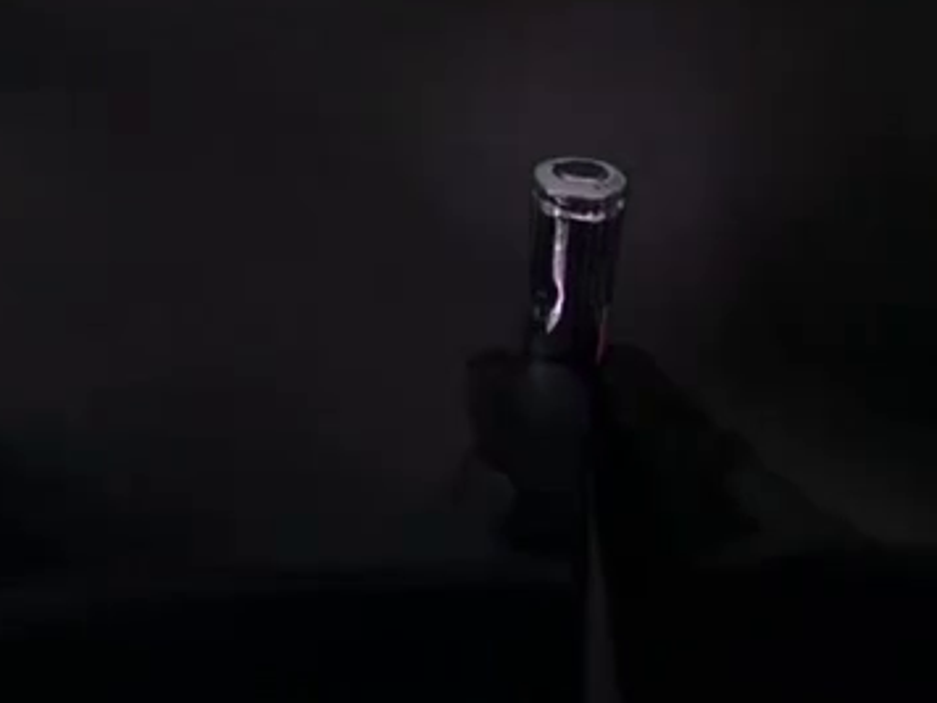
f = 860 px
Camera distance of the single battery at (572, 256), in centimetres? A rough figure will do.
About 9 cm
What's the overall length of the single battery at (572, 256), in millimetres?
About 23 mm
